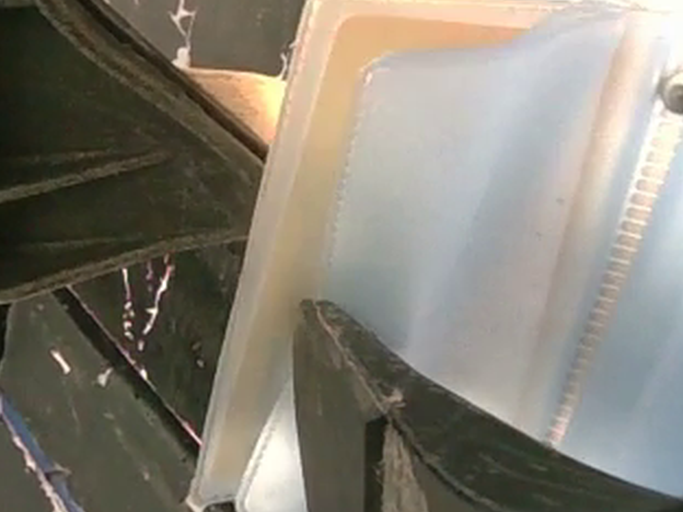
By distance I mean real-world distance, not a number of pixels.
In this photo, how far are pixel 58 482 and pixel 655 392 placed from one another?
0.236 m

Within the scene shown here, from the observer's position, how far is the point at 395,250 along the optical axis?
15.2 centimetres

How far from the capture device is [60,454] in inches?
13.02

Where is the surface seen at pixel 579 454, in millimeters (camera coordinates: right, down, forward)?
(39, 34, 173)

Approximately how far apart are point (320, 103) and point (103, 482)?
212mm

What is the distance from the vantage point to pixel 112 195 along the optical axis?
0.628 ft

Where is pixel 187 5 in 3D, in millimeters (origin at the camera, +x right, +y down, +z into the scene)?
(-40, -65, 241)

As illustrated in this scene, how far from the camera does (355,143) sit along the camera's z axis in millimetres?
145

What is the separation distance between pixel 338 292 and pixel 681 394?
0.055m

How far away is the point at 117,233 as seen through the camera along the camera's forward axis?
0.644 ft

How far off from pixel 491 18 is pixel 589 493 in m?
0.088

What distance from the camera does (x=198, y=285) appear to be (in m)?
0.255

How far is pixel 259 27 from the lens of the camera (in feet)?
0.733

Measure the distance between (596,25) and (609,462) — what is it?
0.072 m

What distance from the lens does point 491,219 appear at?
153mm

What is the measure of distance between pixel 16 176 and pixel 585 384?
0.110 metres

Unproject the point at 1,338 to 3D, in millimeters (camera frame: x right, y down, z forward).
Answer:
(-130, 32, 348)

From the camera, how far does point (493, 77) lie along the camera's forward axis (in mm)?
144
